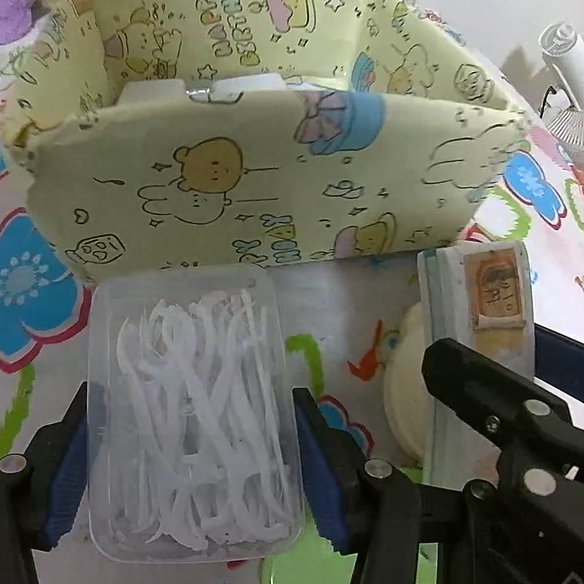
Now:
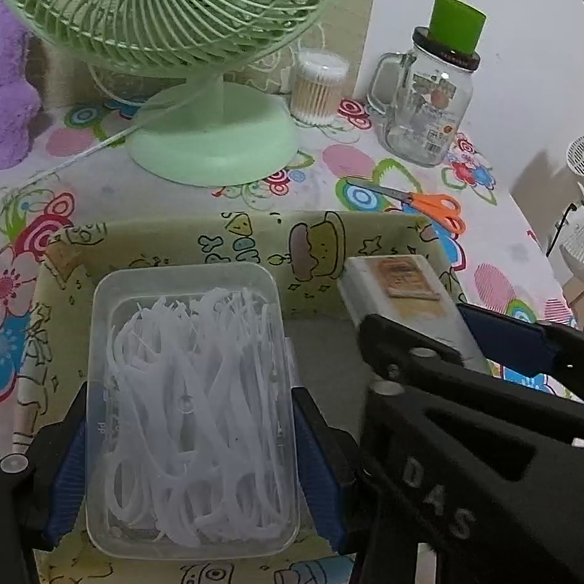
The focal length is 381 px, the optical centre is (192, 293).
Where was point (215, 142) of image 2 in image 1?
out of view
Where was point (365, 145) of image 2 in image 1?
hidden
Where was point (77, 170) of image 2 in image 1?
hidden
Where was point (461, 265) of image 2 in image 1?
hidden
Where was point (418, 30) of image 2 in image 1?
out of view
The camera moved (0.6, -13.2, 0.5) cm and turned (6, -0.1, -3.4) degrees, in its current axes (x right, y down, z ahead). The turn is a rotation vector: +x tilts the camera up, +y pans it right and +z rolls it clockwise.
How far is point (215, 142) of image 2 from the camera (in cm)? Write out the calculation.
In image 1: out of view, so can't triangulate
Depth by eye ≈ 32.5 cm
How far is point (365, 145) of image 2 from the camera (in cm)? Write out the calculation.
In image 1: hidden, so can't triangulate
Depth by eye ≈ 35.8 cm
